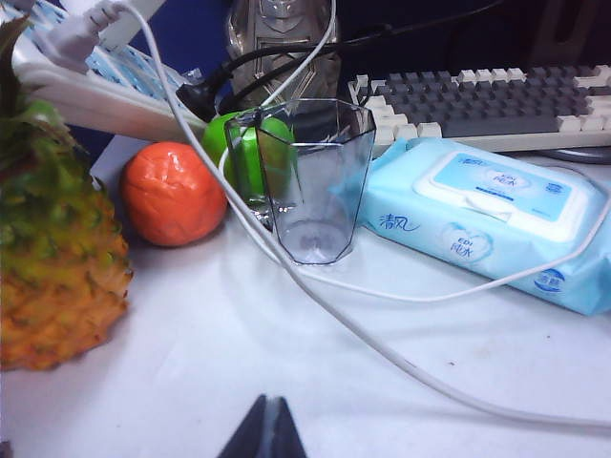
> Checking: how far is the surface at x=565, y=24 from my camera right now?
About 505 millimetres.
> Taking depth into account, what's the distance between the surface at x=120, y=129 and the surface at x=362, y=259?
About 196 millimetres.
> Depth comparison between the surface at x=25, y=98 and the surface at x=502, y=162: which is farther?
The surface at x=502, y=162.
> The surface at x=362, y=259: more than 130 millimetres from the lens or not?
Yes.
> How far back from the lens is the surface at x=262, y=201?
About 359 millimetres.
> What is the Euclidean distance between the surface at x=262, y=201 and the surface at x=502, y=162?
About 202 millimetres.
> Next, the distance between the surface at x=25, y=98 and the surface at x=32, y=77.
About 11 millimetres.
